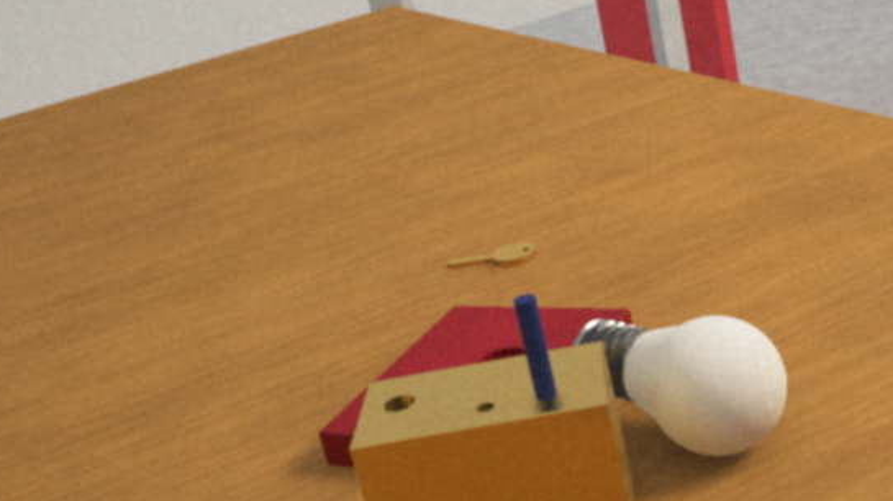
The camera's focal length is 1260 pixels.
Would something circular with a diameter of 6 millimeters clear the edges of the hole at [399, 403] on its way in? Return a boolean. True
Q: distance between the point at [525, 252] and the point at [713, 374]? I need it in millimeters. 225
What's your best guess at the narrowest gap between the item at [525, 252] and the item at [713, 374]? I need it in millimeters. 149
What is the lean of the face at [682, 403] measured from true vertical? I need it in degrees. 15
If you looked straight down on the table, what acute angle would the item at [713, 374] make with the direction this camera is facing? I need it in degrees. 36
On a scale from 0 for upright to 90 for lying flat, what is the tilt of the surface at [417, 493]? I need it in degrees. 0
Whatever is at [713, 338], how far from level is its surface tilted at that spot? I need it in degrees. 20
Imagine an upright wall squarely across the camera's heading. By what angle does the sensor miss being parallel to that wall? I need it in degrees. 20
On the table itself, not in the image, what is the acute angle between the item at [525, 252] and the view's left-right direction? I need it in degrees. 19
